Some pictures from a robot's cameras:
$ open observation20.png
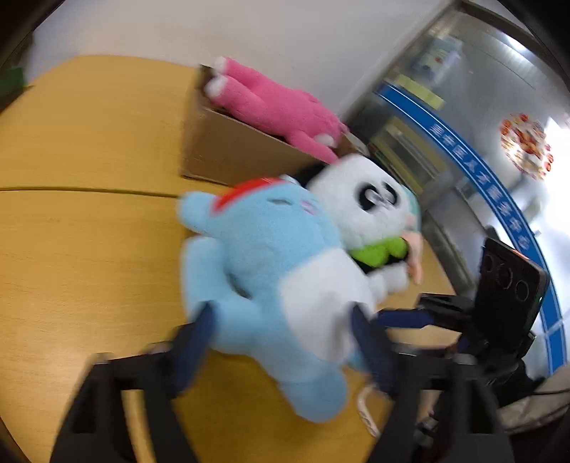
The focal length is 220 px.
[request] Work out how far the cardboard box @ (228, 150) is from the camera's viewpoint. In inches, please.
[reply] around 9.8 in
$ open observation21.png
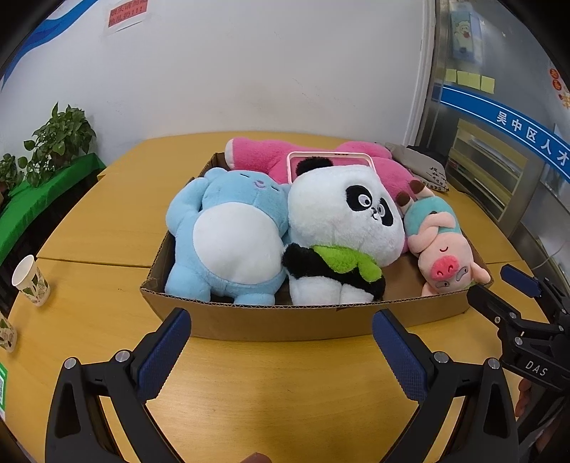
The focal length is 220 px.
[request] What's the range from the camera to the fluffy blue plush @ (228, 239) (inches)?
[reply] around 8.2 in
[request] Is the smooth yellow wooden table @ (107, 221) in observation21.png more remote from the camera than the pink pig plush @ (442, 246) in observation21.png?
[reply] yes
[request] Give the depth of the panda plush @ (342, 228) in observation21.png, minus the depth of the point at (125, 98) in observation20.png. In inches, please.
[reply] -2.1 in
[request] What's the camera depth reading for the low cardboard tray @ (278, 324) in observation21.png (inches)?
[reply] around 7.6 in
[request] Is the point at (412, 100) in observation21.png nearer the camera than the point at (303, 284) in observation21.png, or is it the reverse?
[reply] the point at (303, 284) in observation21.png
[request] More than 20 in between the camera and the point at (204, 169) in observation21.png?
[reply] no
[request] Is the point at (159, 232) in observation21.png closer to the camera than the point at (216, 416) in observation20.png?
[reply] no
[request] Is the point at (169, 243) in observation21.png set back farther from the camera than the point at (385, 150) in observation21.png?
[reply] no
